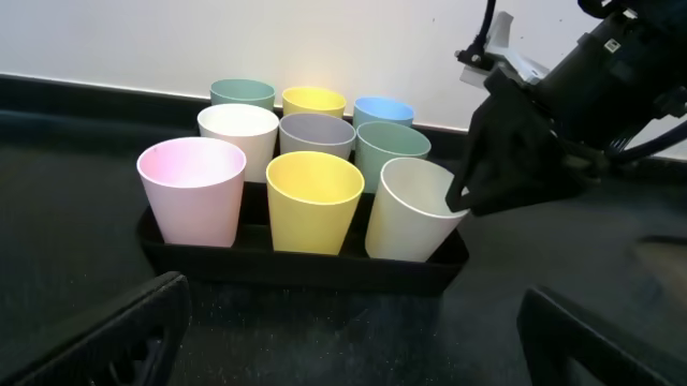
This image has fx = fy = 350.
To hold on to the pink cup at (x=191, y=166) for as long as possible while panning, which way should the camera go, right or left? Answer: left
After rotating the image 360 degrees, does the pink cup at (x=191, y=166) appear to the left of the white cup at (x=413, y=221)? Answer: yes
